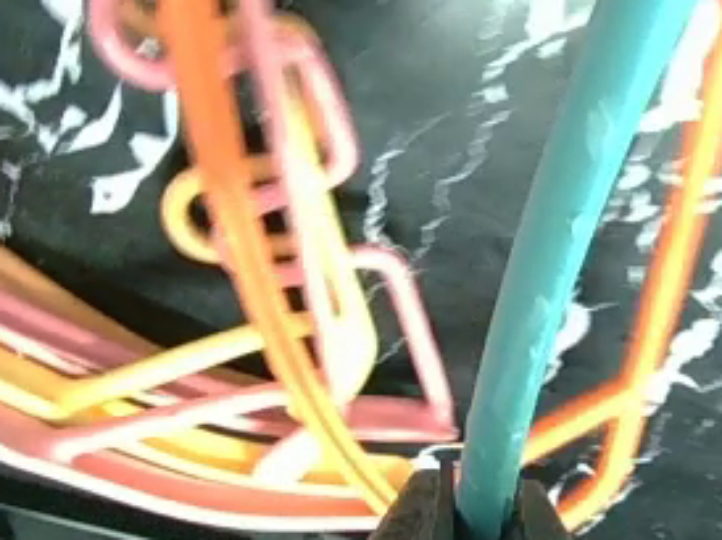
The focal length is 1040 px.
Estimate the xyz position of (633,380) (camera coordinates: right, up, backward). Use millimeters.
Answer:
(58, -23, -215)

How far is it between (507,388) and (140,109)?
11.8cm

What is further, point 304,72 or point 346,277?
point 346,277

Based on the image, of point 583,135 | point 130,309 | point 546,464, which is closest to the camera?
point 583,135

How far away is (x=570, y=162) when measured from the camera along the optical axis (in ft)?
0.309

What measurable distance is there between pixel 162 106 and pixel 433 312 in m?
0.076

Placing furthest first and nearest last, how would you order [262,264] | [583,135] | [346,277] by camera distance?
[346,277], [262,264], [583,135]

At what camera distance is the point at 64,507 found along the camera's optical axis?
27.9cm

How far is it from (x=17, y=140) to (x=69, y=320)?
3.7 cm

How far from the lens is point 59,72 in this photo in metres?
0.200

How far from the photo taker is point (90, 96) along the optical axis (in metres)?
0.203

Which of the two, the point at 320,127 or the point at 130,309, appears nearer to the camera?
the point at 320,127

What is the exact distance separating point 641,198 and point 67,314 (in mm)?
124

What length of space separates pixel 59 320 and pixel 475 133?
9.2 centimetres

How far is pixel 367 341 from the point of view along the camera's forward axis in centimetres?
21.9

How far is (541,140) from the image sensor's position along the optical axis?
0.211m

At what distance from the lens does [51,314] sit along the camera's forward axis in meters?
0.217

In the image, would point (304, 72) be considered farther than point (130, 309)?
No

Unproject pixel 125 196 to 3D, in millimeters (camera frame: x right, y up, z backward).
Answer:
(-47, 14, -217)

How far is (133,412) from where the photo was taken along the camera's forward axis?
219 mm

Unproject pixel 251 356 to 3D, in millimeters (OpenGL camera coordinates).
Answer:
(-23, -19, -227)

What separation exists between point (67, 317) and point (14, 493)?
7.7cm

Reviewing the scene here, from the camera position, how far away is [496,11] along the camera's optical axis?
19.5 centimetres
